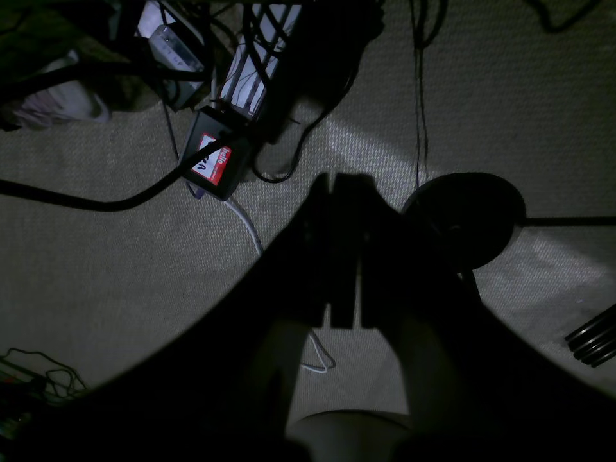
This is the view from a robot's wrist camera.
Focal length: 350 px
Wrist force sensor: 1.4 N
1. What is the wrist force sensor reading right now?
1.4 N
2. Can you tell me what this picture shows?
It's a dim view past a dark gripper onto a greyish floor scattered with black cables, a small black box with a red and white label, a round black object and other bits of electronics.
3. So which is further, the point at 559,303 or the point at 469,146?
The more distant is the point at 559,303.
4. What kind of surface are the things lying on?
They're on a greyish, fabric-like surface that looks like carpet.
